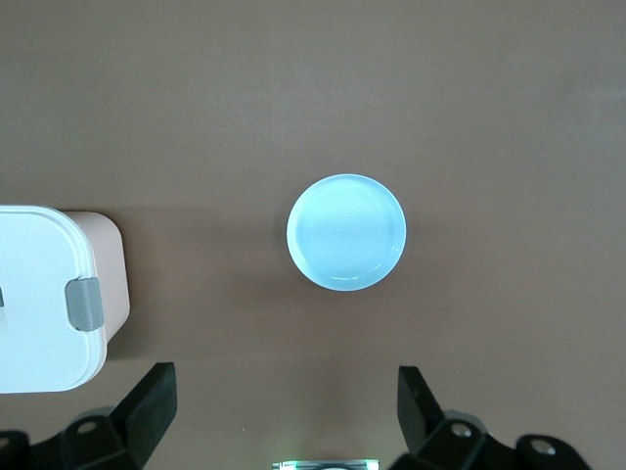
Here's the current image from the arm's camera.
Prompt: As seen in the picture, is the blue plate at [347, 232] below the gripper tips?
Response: no

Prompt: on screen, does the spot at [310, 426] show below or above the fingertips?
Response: below

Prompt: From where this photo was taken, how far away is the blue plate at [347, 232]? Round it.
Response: ~23 inches

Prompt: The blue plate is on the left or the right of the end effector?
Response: right

